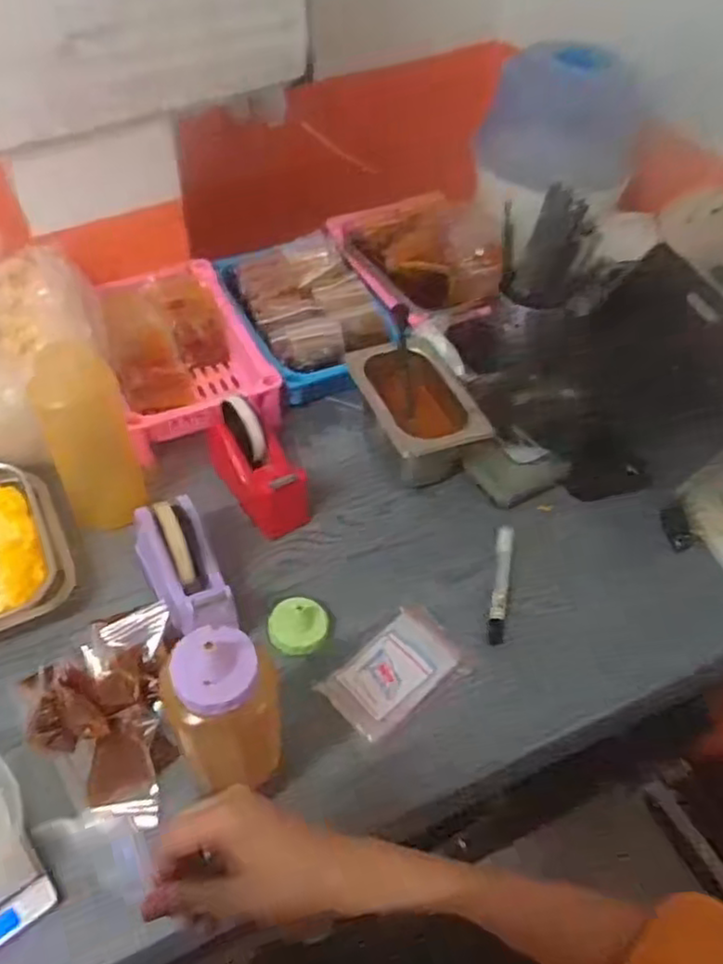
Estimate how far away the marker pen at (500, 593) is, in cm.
73.6
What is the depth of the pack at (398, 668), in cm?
67.5
